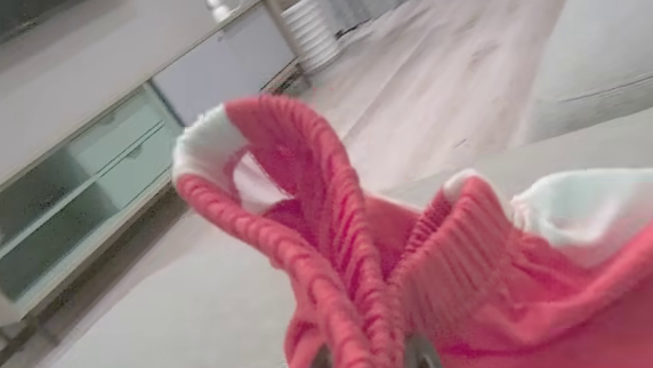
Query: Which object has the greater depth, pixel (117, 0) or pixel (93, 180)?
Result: Pixel (117, 0)
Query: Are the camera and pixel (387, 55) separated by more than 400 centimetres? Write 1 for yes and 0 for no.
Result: 0
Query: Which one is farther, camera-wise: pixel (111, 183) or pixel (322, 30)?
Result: Pixel (322, 30)
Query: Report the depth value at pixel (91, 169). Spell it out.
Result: Two hundred fifteen centimetres
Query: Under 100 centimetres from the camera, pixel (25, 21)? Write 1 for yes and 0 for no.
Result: 0
